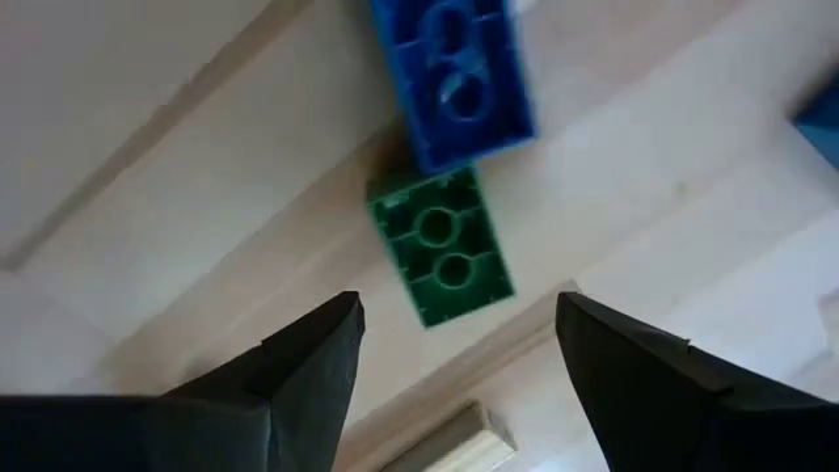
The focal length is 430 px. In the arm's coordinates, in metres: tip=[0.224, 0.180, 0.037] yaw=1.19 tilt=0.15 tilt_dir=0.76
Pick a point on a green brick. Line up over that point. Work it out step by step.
Green brick: pixel (439, 249)
Going straight down, the gripper lands at: (452, 274)
Error right in the image ≈ -0.003 m
Error up in the image ≈ 0.007 m
Image right, in the arm's axes = (cos(yaw), sin(yaw)) = (cos(1.19), sin(1.19)) = (0.372, 0.928)
Image up, in the arm's axes = (-sin(yaw), cos(yaw)) = (-0.928, 0.372)
Move = error right × image right + error up × image up = -0.003 × (0.372, 0.928) + 0.007 × (-0.928, 0.372) = (-0.008, 0.000) m
New position = tip + move = (0.224, 0.180) + (-0.008, 0.000) = (0.216, 0.180) m
Length of the move = √((-0.008)² + 0.000²) = 0.008 m
Lined up before moving (within 0.02 m)? 0.008 < 0.02, so yes
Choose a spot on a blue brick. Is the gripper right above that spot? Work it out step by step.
Blue brick: pixel (451, 79)
Going straight down, the gripper lands at: (452, 274)
Error right in the image ≈ -0.001 m
Error up in the image ≈ 0.054 m
Image right, in the arm's axes = (cos(yaw), sin(yaw)) = (cos(1.19), sin(1.19)) = (0.372, 0.928)
Image up, in the arm's axes = (-sin(yaw), cos(yaw)) = (-0.928, 0.372)
Move = error right × image right + error up × image up = -0.001 × (0.372, 0.928) + 0.054 × (-0.928, 0.372) = (-0.050, 0.019) m
New position = tip + move = (0.224, 0.180) + (-0.050, 0.019) = (0.174, 0.199) m
Length of the move = √((-0.050)² + 0.019²) = 0.053 m
Lined up (within 0.02 m)? 0.053 ≥ 0.02, so no
